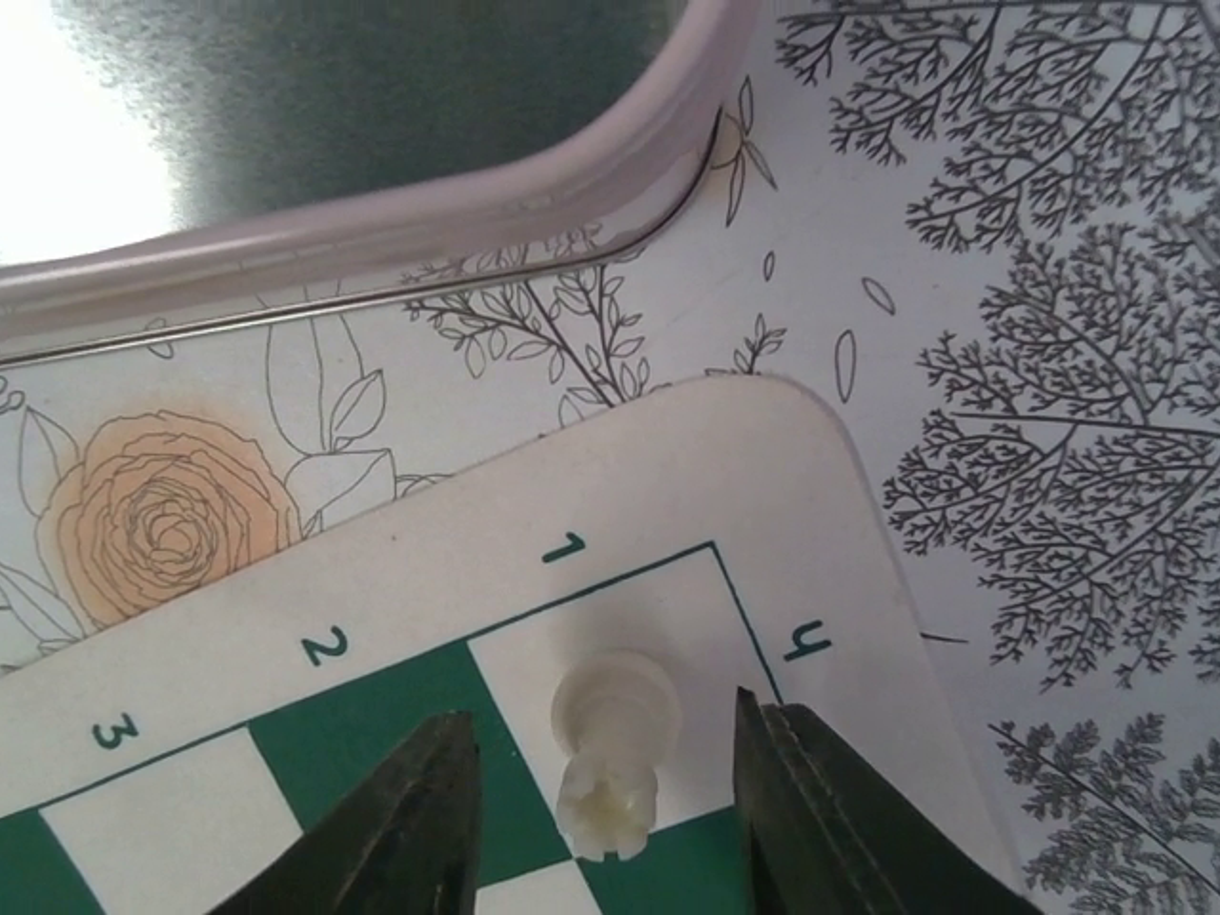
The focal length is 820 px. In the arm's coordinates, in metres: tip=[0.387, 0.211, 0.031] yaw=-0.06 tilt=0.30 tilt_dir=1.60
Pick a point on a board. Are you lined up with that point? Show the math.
Board: at (105, 782)
Where the gripper would land: (622, 755)
Offset right in the image ≈ -0.081 m
Offset up in the image ≈ -0.017 m
Image right, in the arm's axes = (cos(yaw), sin(yaw)) = (cos(-0.06), sin(-0.06)) = (0.998, -0.060)
Image up, in the arm's axes = (-sin(yaw), cos(yaw)) = (0.060, 0.998)
Move = offset right × image right + offset up × image up = -0.081 × (0.998, -0.060) + (-0.017) × (0.060, 0.998) = (-0.082, -0.012) m
Target = tip + move = (0.387, 0.211) + (-0.082, -0.012) = (0.305, 0.199) m
Length of the move = √((-0.082)² + (-0.012)²) = 0.083 m
Lined up (within 0.02 m)? 0.083 ≥ 0.02, so no
